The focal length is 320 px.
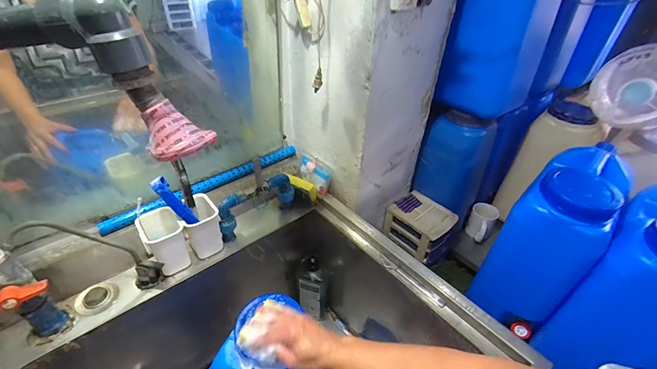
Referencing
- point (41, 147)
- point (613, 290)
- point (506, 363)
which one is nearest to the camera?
point (506, 363)

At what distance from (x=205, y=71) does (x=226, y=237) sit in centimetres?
176.2

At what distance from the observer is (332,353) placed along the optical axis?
46.2 centimetres

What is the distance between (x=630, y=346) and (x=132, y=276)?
3.315 feet

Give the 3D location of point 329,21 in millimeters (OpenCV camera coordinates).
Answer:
(3, -326, 632)

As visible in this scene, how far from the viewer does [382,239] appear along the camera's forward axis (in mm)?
721

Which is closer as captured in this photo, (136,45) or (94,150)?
(136,45)

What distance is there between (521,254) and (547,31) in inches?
19.90

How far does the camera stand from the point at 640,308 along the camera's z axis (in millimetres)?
584

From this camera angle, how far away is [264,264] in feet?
3.834

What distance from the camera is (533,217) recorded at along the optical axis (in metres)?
0.611

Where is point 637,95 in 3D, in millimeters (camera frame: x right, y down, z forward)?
(672, -193, 690)

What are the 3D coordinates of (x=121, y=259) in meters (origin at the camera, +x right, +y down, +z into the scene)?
(-0.436, 0.158, 0.667)

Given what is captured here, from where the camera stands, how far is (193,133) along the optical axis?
334 millimetres

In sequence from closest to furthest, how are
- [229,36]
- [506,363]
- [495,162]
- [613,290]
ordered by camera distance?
[506,363] < [613,290] < [495,162] < [229,36]

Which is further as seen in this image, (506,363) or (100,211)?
(100,211)

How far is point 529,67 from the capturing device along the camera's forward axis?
783 mm

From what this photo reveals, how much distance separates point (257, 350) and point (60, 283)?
0.420 m

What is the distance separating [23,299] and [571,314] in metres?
1.014

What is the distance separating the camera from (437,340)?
2.126 feet

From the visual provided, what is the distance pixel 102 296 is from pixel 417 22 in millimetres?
817

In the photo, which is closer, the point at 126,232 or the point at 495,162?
the point at 126,232

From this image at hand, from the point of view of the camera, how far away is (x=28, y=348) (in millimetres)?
546
